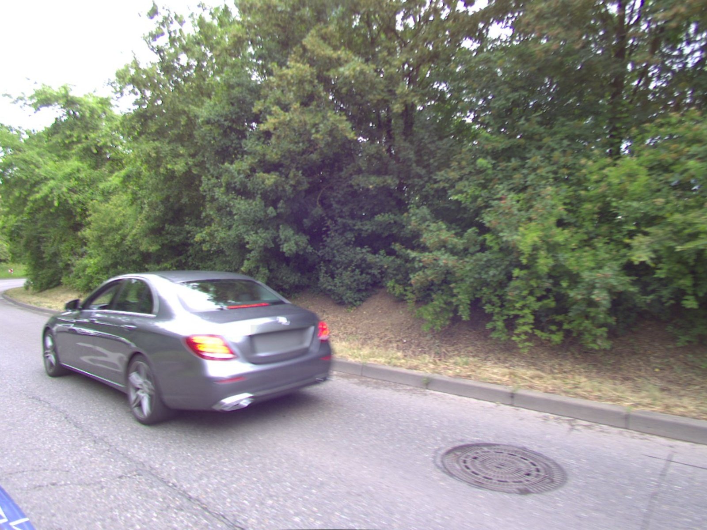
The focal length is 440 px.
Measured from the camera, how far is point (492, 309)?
7359mm

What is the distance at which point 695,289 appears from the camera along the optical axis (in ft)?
17.9

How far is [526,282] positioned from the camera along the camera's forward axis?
261 inches

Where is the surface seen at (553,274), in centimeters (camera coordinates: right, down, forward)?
(249, 12, 563)

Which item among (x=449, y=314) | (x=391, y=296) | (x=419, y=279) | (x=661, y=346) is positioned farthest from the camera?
(x=391, y=296)

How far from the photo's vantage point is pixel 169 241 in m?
13.7

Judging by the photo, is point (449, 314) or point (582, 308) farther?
point (449, 314)

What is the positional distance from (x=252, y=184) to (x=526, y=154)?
506 centimetres

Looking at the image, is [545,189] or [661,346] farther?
[545,189]

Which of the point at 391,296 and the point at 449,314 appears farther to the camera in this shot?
the point at 391,296

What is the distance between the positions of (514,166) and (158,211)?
32.4 feet

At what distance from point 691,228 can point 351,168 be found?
5.41 metres

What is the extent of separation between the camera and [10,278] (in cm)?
5723

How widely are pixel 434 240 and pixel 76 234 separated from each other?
1986 centimetres

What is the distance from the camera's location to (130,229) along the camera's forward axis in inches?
579

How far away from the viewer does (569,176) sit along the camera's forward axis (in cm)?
652

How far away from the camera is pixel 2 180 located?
2067 cm

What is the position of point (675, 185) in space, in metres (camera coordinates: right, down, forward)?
(3.64, -0.87, 5.16)

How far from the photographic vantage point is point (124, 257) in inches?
643

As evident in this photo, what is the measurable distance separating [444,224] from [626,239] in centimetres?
248

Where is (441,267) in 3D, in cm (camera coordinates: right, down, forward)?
(137, 4, 697)

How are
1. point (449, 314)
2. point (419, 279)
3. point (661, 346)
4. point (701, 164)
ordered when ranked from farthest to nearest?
1. point (419, 279)
2. point (449, 314)
3. point (661, 346)
4. point (701, 164)

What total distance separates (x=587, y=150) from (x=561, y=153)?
0.64 meters
